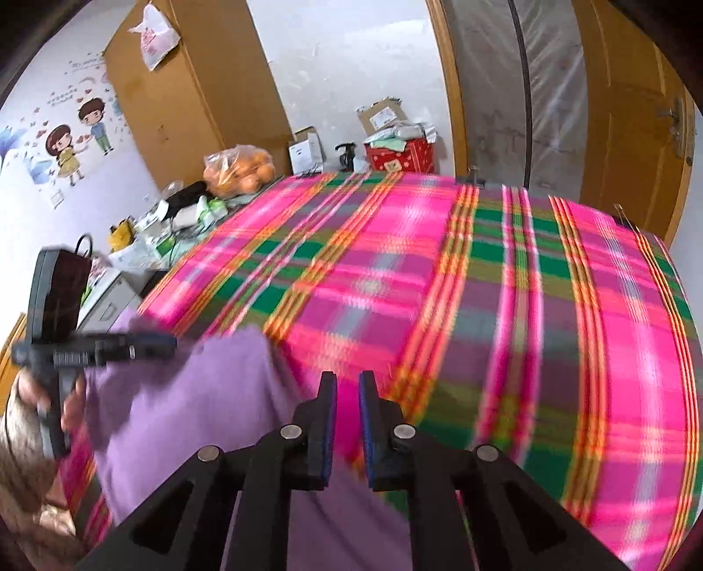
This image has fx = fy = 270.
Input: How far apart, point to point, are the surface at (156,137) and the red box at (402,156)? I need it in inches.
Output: 53.5 inches
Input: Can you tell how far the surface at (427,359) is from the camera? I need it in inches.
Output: 6.0 inches
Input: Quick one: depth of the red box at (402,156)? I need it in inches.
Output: 42.3 inches
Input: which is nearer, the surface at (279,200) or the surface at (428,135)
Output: The surface at (279,200)
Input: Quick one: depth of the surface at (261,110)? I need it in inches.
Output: 44.3 inches
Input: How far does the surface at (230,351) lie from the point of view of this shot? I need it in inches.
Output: 7.1 inches
